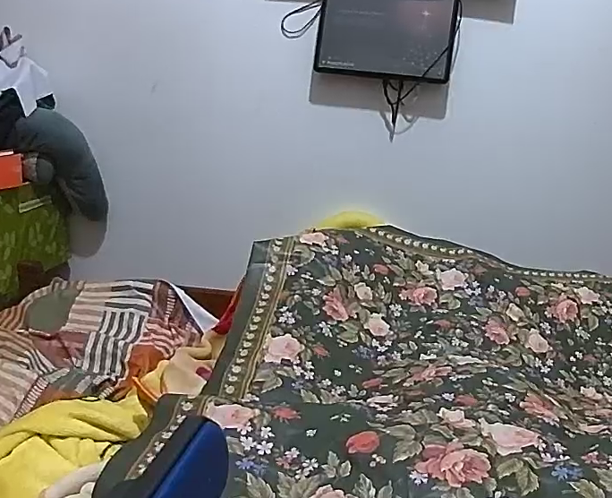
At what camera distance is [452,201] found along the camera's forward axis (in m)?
1.659

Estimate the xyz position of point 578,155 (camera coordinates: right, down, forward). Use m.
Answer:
(0.840, -0.304, 1.554)

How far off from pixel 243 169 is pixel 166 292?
65.4cm

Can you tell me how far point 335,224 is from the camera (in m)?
1.704

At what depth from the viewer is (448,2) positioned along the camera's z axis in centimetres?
144.1

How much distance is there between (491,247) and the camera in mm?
1677

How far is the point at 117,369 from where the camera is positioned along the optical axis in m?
0.998

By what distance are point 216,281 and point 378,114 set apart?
75.8 cm

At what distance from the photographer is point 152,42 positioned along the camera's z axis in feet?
5.487

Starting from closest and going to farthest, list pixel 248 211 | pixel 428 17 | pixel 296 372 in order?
1. pixel 296 372
2. pixel 428 17
3. pixel 248 211

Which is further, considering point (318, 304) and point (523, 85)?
point (523, 85)

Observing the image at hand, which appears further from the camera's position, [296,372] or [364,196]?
[364,196]

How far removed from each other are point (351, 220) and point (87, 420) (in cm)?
124.4

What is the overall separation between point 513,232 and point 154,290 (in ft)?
3.619

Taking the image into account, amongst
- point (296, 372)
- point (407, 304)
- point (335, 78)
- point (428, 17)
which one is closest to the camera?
point (296, 372)

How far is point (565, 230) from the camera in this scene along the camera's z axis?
63.81 inches

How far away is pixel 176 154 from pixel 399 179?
2.380 feet

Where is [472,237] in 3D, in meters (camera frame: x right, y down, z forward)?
(0.524, -0.037, 1.677)

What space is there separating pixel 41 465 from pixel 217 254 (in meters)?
1.362

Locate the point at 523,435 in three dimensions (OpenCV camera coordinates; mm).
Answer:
(189, 169, 445)

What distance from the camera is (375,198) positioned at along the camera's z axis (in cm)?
169.4

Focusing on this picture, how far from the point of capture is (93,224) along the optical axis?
6.079ft

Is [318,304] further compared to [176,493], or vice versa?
[318,304]
